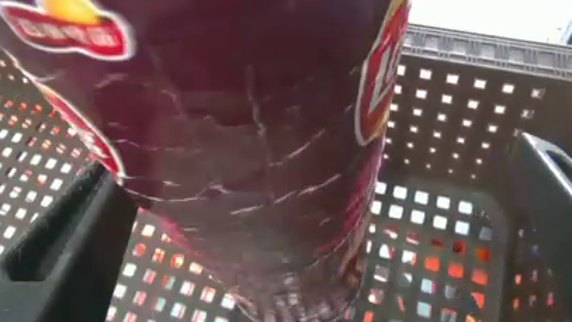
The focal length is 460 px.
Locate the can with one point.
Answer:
[255, 125]

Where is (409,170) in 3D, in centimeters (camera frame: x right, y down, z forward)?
(7.1, 0.5, 26.6)

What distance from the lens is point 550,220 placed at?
10.5 cm

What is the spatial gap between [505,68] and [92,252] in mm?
189

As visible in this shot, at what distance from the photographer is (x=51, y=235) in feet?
0.30

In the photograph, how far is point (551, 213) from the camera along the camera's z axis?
0.346 feet

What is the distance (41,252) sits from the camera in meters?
0.09

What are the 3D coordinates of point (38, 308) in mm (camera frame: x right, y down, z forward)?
(-40, 24, 75)

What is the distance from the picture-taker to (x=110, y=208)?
10.2cm

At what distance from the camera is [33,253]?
0.09 m

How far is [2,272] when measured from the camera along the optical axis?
8.2 cm

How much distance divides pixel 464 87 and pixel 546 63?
35 mm

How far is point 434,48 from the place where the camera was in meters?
0.22
